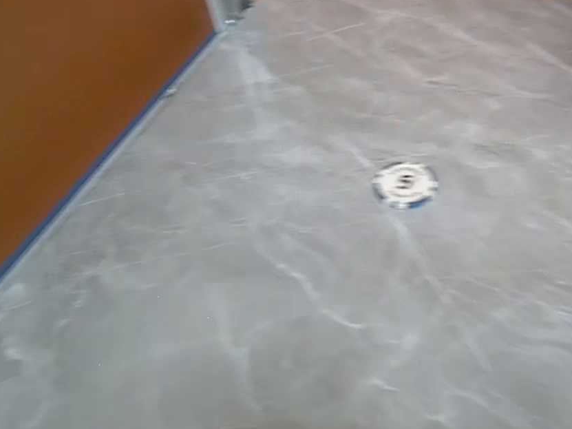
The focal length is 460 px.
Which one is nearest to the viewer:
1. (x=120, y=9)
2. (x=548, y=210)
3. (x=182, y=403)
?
(x=182, y=403)

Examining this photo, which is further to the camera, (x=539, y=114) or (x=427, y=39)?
(x=427, y=39)

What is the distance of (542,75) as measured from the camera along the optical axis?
13.61 inches

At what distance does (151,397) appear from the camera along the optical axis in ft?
0.779

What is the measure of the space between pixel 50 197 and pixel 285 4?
29.0cm

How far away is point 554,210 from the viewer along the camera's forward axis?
0.254 metres

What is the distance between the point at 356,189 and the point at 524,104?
0.153 m

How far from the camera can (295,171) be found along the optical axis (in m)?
0.326

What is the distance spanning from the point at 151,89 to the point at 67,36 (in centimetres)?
9.8

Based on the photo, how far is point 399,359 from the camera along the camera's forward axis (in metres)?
0.219

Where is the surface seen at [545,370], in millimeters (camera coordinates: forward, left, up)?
(196, -120, -68)

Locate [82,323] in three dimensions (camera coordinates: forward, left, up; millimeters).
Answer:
(278, 104, -54)

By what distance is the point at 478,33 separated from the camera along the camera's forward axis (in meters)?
0.407

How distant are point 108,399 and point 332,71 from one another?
0.930 ft

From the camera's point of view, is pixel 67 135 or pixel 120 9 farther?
pixel 120 9

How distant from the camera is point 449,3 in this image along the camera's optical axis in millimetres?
456

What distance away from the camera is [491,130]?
1.029 feet

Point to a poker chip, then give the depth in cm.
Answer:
[405,185], 29.1 cm
